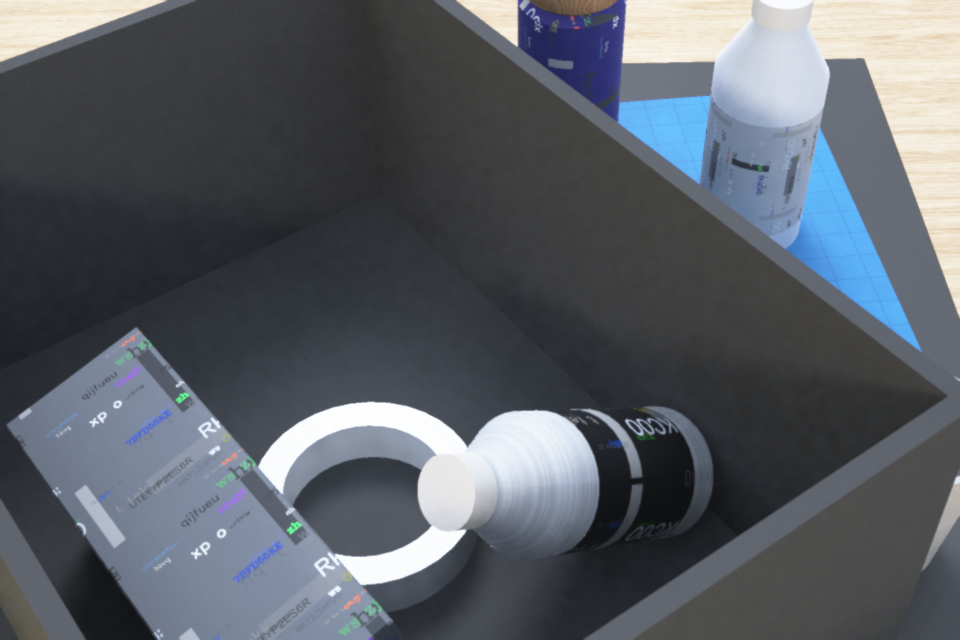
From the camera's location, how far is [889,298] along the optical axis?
0.76 metres

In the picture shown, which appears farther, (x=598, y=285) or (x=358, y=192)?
(x=358, y=192)

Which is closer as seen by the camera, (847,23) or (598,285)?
(598,285)

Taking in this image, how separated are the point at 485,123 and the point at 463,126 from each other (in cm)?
2.3

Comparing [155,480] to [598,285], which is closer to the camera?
[155,480]

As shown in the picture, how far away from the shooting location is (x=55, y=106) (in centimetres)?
65.0

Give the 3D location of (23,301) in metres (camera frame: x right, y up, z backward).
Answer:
(-0.233, 0.009, -0.706)

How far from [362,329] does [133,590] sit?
0.824ft

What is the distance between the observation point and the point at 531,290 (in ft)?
2.32

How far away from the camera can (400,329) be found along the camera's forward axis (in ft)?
2.43

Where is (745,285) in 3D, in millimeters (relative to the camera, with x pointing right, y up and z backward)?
(106, 14, -551)

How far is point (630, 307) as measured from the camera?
0.63m

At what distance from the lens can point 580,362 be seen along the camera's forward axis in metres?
0.70

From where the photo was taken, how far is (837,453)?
549 millimetres

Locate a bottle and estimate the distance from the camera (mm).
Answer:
[766, 118], 712 mm

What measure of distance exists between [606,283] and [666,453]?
0.09m

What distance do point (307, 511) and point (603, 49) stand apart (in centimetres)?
30.5

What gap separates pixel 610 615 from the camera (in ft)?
2.01
